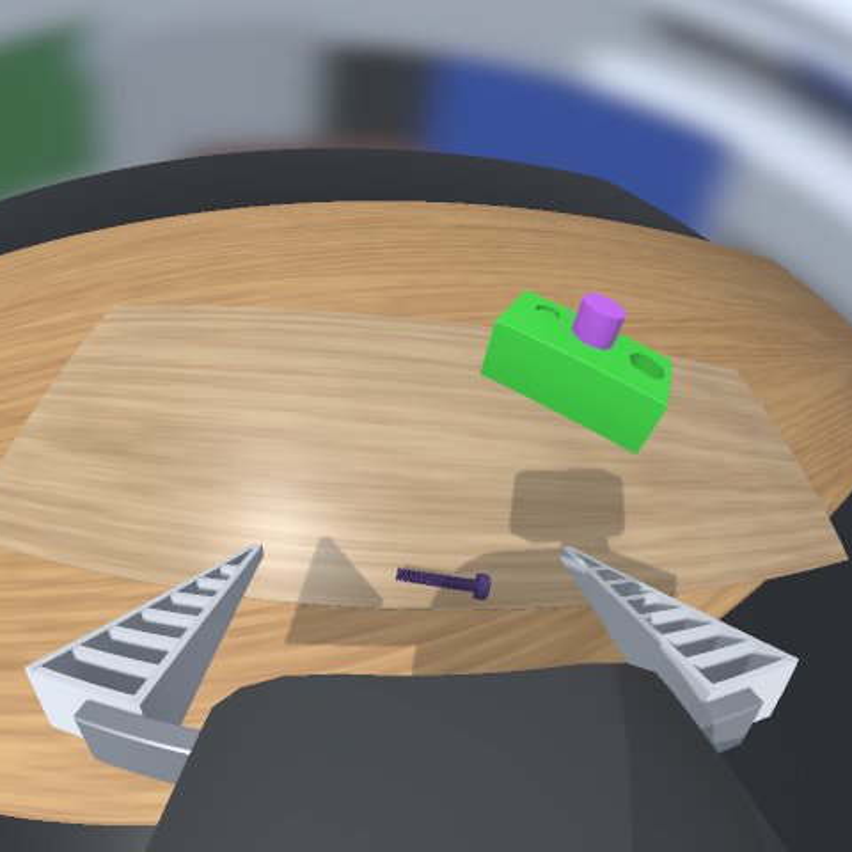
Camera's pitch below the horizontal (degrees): 44
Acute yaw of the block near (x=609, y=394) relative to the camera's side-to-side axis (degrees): 30
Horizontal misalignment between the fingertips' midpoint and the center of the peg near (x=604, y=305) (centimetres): 20.0
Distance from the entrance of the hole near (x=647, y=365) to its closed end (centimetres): 1.2
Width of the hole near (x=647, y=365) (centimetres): 2.6
